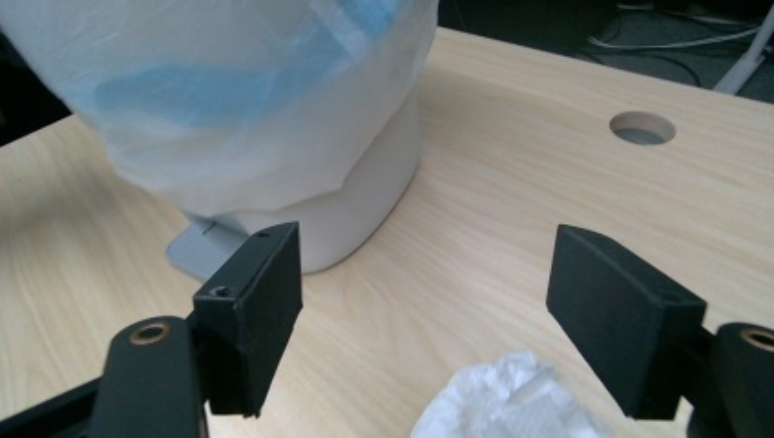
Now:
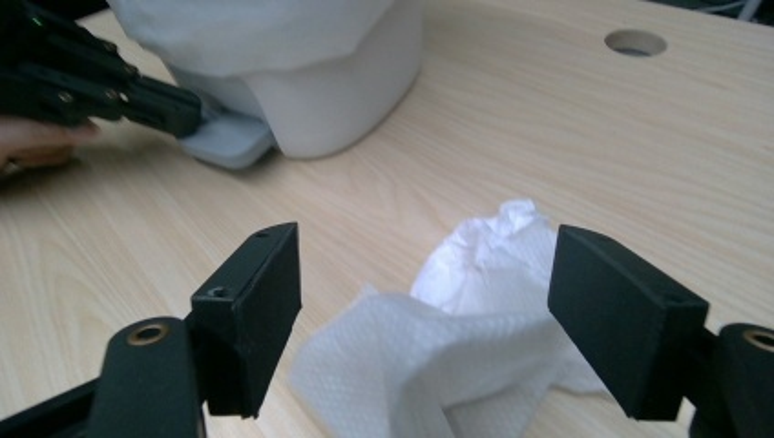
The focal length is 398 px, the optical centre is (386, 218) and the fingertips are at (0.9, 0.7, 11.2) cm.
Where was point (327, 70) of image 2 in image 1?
[315, 201]
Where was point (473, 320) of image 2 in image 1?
out of view
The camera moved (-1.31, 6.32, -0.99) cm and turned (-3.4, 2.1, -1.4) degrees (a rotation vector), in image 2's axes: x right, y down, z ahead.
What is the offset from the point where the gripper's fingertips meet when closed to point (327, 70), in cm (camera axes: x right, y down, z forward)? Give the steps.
Same point in image 1: (315, 201)
Lens distortion: small
Without the rotation = (315, 201) rotated by (3.4, -2.1, 1.4) degrees = (300, 175)
Parallax in y = 175 − 70 = 105 px
Pixels from centre = 175 − 218 = -43 px
Depth = (focal length × move down − pixels from centre × move ahead) ÷ parallax = (398 × 6.32 − (-43) × (-0.99)) ÷ 105 = (2515.36 − 42.57) ÷ 105 = 2472.79 ÷ 105 = 23.6 cm
Right of the camera = (x − centre x) × depth ÷ focal length = (327 − 386) × 23.6 ÷ 398 = -3.5 cm
Down from the camera = (y − centre y) × depth ÷ focal length = (70 − 218) × 23.6 ÷ 398 = -8.8 cm
Offset = (right, down, depth) − fingertips = (-3.5, -8.8, 23.6) − (0.9, 0.7, 11.2) = (-4.4, -9.5, 12.4) cm
Would closing now pinch that exact spot? no
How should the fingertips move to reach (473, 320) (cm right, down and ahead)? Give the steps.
Same point in image 1: out of view, so can't triangulate
Depth by eye ≈ 12.7 cm
Right of the camera = (x − centre x) × depth ÷ focal length = (473 − 386) × 12.7 ÷ 398 = 2.8 cm
Down from the camera = (y − centre y) × depth ÷ focal length = (320 − 218) × 12.7 ÷ 398 = 3.3 cm
Offset = (right, down, depth) − fingertips = (2.8, 3.3, 12.7) − (0.9, 0.7, 11.2) = (1.9, 2.6, 1.5) cm
Would closing now pinch that exact spot? no
